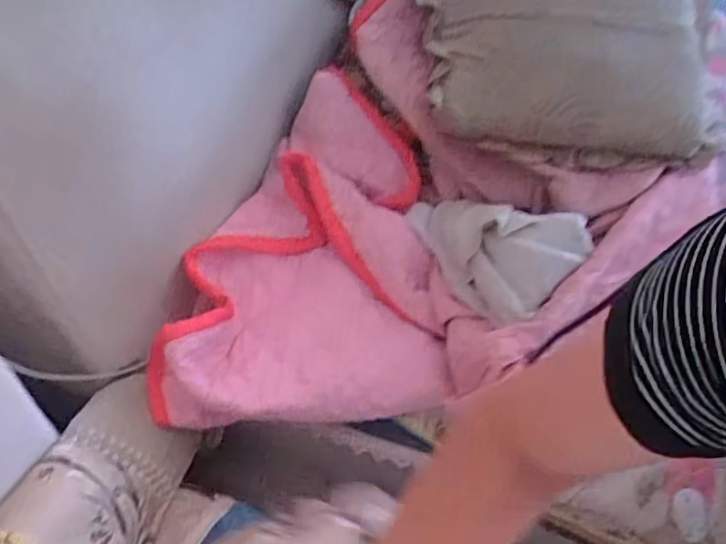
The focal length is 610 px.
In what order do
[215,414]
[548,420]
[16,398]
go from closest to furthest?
[548,420], [16,398], [215,414]

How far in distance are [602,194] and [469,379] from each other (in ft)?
0.953

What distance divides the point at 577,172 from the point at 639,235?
0.366 feet

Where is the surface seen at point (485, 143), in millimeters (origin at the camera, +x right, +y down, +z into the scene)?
(155, -162, 766)

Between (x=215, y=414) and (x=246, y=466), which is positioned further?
(x=246, y=466)

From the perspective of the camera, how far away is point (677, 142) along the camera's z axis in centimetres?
80.5

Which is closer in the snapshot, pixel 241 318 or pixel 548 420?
pixel 548 420

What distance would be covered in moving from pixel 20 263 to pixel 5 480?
0.222 m

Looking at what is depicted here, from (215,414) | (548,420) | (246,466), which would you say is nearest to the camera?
(548,420)

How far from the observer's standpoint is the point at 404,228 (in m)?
0.821

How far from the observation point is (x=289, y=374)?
2.412 feet

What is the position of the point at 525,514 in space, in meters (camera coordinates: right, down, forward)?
(0.103, 0.153, 0.383)

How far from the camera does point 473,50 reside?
31.44 inches

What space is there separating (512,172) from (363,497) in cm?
45.2

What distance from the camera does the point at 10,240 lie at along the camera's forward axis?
0.624m

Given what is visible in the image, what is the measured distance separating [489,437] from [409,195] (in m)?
0.531

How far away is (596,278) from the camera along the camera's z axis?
0.724 metres

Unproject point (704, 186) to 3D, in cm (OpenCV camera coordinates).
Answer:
(43.8, -10.9, 77.7)

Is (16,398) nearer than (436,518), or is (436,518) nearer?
(436,518)

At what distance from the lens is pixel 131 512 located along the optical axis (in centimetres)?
65.6

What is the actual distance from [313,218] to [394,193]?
12.5 centimetres

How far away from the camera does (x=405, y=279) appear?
2.634ft

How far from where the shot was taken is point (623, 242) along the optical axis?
2.393ft
